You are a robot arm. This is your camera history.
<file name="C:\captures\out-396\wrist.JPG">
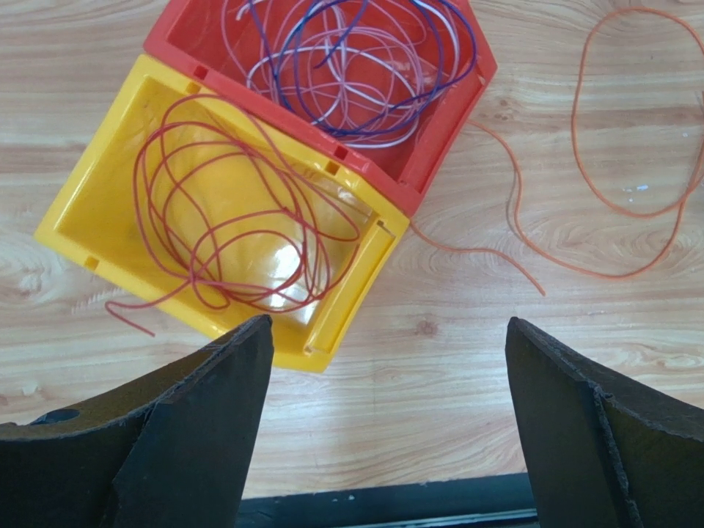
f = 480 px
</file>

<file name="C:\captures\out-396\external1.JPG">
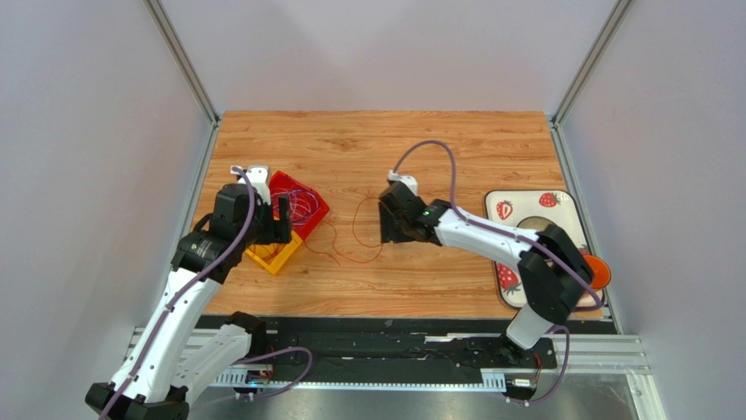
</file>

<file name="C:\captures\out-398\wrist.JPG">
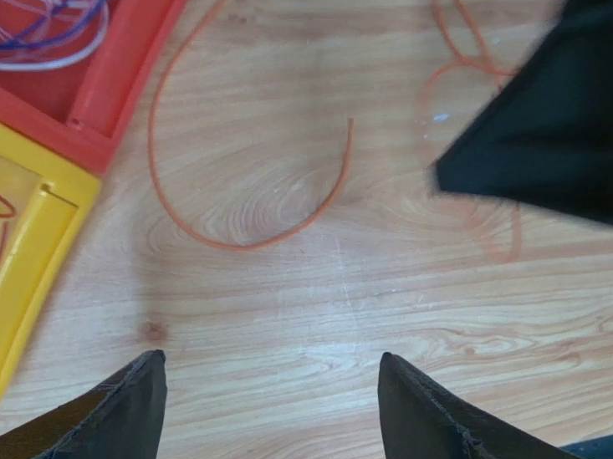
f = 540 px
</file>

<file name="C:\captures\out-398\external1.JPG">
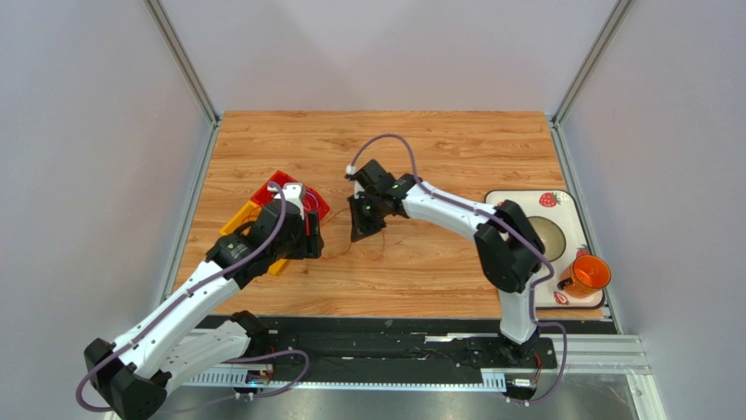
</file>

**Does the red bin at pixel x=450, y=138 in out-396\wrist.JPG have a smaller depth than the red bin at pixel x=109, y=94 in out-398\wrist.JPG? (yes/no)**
no

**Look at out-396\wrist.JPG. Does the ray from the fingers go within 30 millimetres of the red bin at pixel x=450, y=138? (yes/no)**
no

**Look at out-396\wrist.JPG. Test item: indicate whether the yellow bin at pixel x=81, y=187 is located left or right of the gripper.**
left

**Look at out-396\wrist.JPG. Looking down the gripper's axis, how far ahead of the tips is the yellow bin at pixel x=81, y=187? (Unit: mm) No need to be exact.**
119

